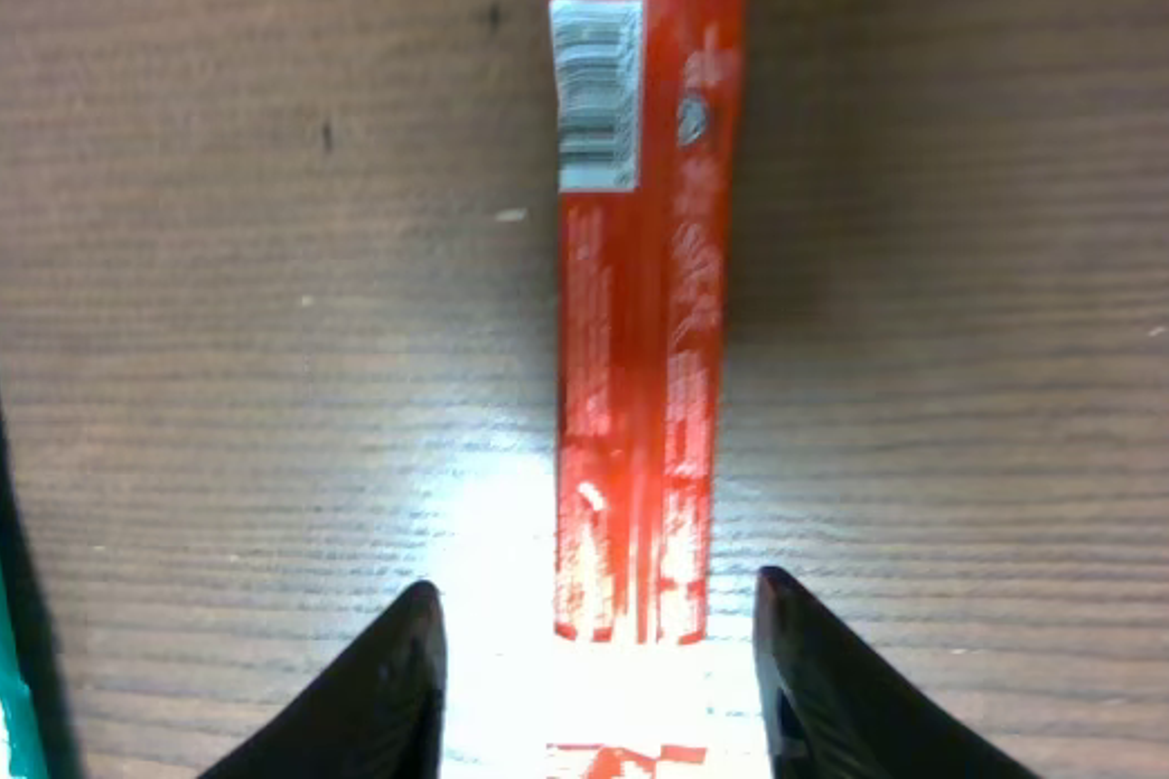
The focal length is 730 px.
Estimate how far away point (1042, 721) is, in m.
0.141
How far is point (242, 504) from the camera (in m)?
0.152
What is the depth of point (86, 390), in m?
0.151
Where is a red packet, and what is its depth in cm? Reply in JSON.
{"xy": [646, 27], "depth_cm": 12.2}
